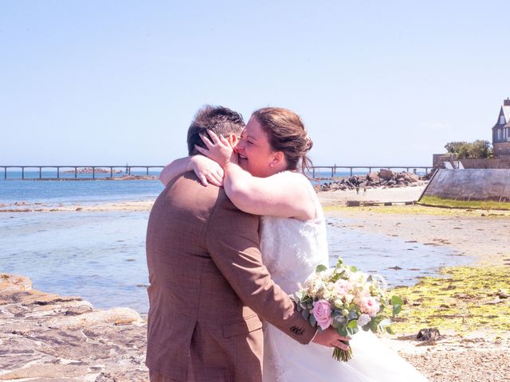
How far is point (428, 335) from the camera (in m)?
6.773
